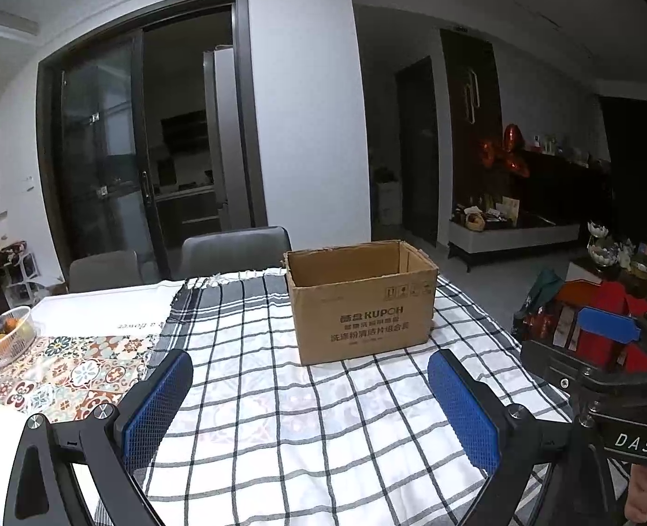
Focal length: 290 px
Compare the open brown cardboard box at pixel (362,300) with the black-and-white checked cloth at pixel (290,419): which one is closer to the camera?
The black-and-white checked cloth
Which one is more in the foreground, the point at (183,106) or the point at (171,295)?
The point at (171,295)
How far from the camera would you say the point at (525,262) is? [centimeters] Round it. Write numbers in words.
Two hundred fifty centimetres
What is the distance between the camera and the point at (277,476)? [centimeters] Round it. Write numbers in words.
Twenty-seven centimetres
